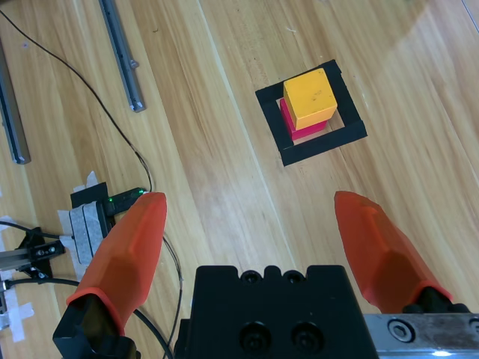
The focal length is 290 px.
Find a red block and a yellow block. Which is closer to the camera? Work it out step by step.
Red block: pixel (298, 134), depth ≈ 33.5 cm
Yellow block: pixel (313, 97), depth ≈ 27.3 cm
Depths: 27.3 < 33.5
Closer: yellow block
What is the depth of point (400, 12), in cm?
34.4
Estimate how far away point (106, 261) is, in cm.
9.5
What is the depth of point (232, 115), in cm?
36.9
